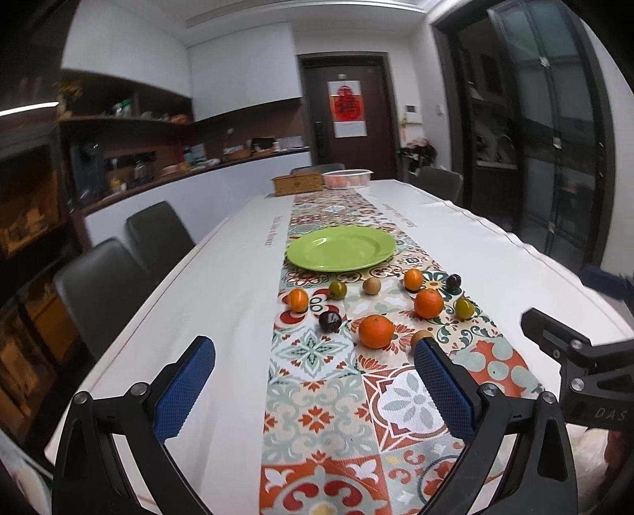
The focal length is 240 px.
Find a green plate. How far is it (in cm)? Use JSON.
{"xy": [341, 248], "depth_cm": 51.7}
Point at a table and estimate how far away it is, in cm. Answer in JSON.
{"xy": [214, 301], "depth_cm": 40.1}
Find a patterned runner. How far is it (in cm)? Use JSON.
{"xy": [317, 396], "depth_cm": 21.9}
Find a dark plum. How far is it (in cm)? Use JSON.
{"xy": [330, 321], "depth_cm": 29.3}
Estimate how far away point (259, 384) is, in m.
0.238
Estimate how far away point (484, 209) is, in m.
1.942
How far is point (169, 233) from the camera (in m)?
1.105
